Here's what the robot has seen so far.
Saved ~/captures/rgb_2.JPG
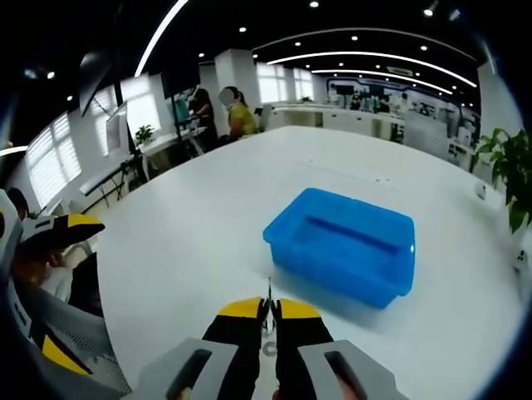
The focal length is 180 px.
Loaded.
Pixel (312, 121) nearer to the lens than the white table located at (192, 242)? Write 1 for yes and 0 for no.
0
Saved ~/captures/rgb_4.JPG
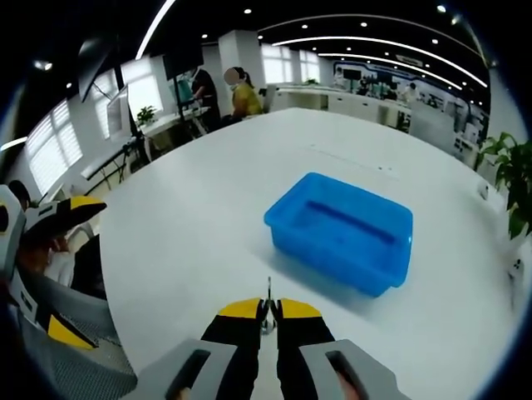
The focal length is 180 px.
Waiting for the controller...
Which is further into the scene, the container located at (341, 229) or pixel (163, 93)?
Pixel (163, 93)
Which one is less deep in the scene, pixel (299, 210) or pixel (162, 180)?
Pixel (299, 210)
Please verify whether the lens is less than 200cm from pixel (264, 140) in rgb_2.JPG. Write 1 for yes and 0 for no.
1
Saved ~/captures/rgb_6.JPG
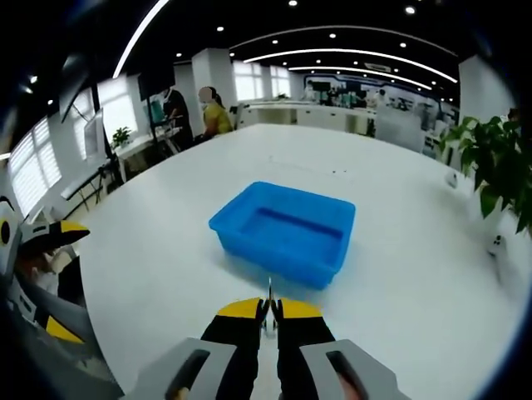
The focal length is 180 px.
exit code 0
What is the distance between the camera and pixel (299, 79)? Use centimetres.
491.5cm
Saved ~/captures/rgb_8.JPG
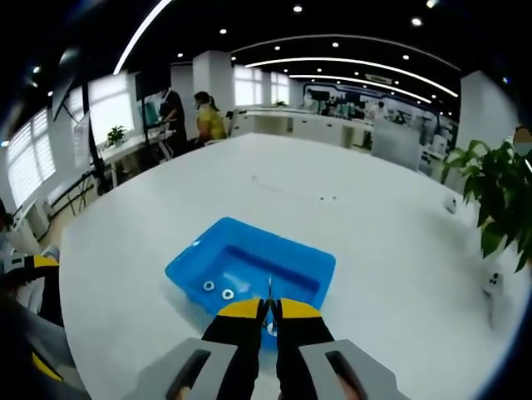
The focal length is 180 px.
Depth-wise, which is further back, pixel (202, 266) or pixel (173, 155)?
Pixel (173, 155)
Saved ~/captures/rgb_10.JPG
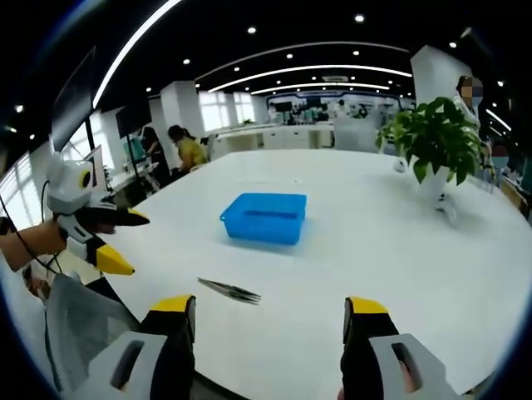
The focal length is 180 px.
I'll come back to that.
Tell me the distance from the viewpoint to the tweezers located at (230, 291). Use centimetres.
26.1cm
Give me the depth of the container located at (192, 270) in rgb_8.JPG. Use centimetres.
21.1cm
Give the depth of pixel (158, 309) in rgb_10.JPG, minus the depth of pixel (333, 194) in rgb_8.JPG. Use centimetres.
-31.4cm
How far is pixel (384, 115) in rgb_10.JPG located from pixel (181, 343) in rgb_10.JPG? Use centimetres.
378.6cm
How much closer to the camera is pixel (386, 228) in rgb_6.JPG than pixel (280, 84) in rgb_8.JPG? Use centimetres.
453.3cm
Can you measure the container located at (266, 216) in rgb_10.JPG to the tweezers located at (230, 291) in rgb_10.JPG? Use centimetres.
21.9cm
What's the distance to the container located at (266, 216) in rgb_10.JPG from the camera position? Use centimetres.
43.6cm
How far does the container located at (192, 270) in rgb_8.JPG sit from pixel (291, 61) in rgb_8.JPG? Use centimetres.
603.5cm
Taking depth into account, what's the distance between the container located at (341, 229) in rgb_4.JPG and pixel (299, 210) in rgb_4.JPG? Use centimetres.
7.0cm
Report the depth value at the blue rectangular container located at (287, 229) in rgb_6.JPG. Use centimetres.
27.0cm
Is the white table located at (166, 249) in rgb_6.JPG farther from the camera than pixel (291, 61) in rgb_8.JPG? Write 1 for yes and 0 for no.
0
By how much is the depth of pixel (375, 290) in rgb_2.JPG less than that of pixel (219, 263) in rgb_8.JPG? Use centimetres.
10.8cm
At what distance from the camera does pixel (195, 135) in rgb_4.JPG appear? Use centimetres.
205.4cm
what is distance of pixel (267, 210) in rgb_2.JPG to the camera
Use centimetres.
31.9cm
